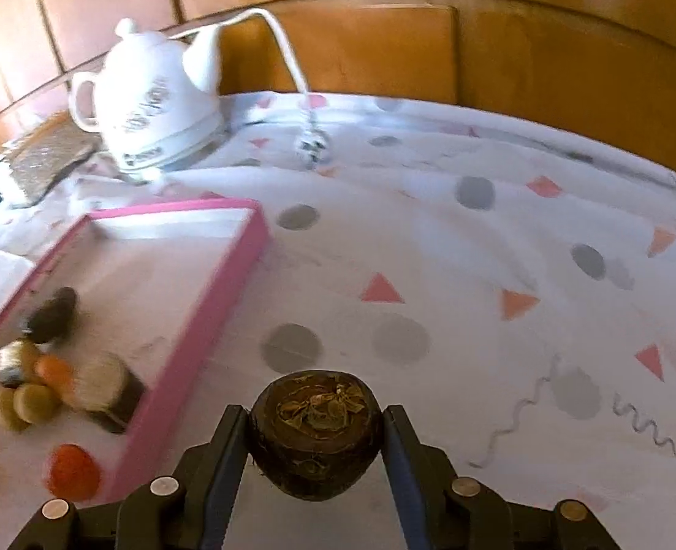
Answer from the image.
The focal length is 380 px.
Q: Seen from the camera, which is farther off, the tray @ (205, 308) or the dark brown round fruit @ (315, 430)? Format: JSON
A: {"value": "tray"}
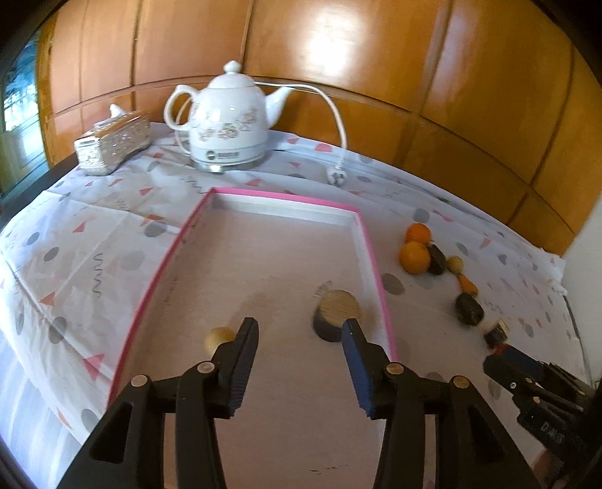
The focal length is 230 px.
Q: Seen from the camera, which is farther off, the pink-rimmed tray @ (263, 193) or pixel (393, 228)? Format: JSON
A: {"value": "pixel (393, 228)"}
